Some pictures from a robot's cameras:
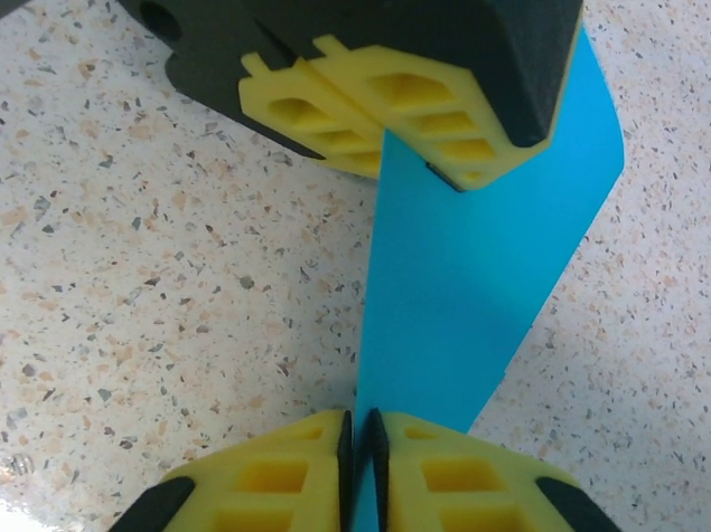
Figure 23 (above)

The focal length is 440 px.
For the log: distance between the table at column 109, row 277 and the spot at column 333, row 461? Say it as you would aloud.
seven centimetres
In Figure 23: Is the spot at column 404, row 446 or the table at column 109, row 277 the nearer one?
the spot at column 404, row 446
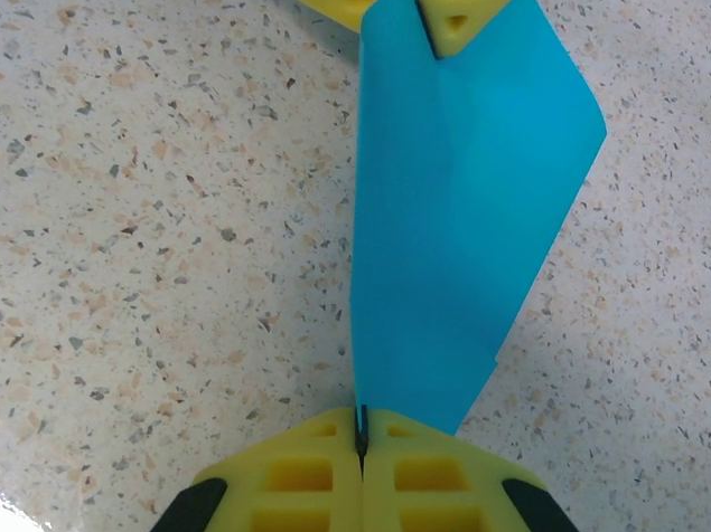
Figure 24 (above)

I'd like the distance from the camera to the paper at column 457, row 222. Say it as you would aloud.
thirteen centimetres
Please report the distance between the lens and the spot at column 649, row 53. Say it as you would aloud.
eighteen centimetres
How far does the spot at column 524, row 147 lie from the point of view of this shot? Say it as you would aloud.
fourteen centimetres
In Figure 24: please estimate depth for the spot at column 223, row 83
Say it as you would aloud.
twelve centimetres
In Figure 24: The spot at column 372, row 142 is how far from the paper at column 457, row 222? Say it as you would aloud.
three centimetres
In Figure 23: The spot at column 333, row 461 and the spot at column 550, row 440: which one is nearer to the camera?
the spot at column 333, row 461
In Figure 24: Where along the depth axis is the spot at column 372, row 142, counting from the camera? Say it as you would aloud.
twelve centimetres
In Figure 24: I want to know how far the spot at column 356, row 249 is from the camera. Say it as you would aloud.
twelve centimetres
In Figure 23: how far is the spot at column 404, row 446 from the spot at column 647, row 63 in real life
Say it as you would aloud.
twenty centimetres
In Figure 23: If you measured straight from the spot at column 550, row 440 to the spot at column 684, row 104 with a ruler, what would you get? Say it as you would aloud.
sixteen centimetres
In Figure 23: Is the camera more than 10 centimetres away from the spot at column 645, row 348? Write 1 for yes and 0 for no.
1
